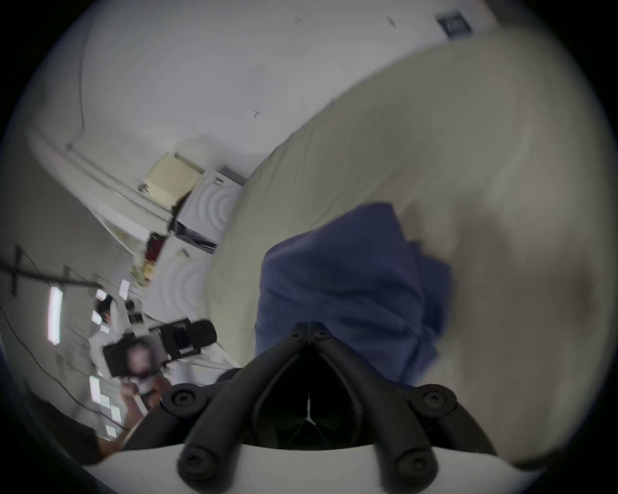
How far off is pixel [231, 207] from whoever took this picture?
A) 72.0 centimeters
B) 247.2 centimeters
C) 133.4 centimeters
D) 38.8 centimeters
C) 133.4 centimeters

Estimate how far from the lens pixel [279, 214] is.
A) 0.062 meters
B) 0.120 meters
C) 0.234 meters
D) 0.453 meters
D) 0.453 meters

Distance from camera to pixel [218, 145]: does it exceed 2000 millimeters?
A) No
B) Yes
A) No

